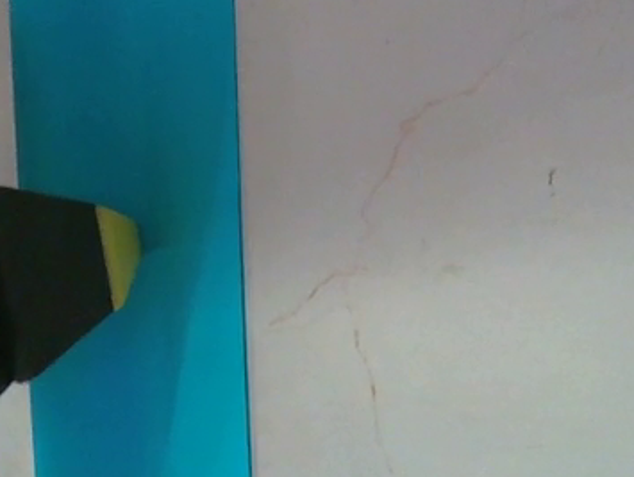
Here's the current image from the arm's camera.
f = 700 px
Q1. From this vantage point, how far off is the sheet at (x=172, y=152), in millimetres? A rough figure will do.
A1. 256

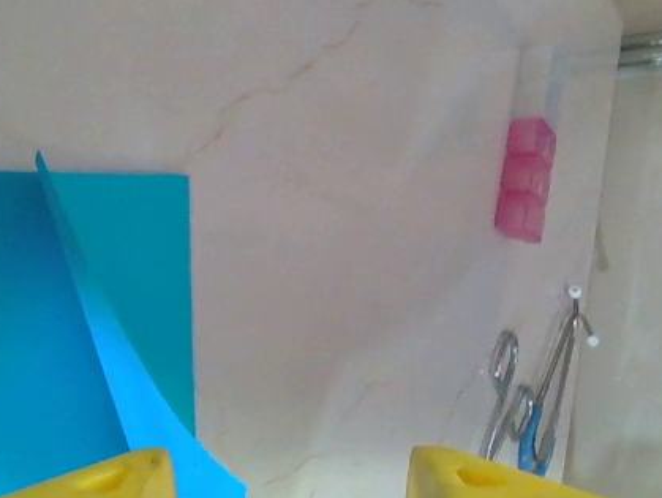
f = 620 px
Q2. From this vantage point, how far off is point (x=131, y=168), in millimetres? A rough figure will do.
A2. 200

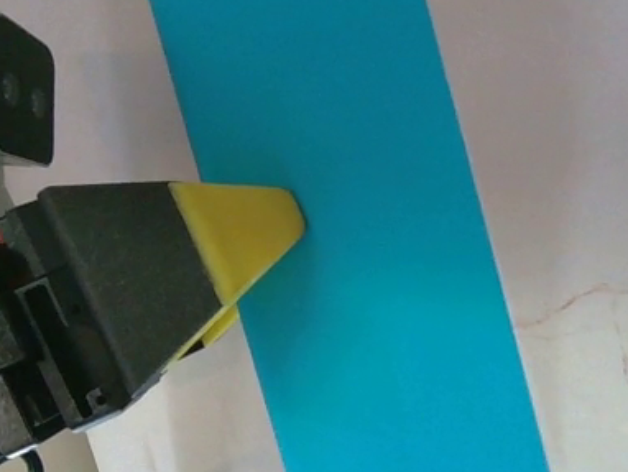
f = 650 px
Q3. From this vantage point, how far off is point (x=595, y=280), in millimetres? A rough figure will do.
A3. 150

